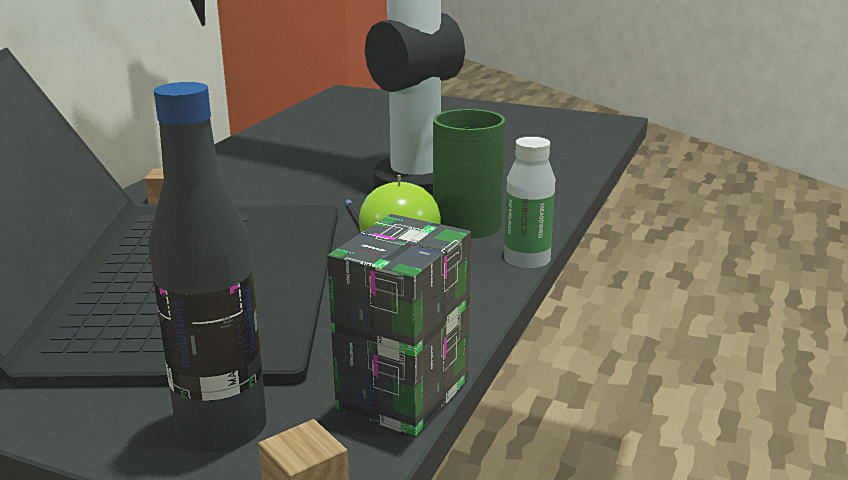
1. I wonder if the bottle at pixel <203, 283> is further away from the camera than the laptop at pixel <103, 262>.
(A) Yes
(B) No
(B) No
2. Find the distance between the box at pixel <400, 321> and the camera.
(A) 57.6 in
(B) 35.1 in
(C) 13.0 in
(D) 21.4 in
(D) 21.4 in
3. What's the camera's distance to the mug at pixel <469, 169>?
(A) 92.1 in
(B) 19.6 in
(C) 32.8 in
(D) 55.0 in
(C) 32.8 in
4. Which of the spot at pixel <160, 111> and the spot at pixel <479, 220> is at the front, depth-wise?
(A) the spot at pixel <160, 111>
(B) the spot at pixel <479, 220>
(A) the spot at pixel <160, 111>
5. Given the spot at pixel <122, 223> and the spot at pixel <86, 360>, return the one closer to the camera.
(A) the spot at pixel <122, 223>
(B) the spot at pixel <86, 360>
(B) the spot at pixel <86, 360>
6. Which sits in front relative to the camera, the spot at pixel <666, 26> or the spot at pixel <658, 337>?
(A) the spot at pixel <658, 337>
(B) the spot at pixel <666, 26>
(A) the spot at pixel <658, 337>
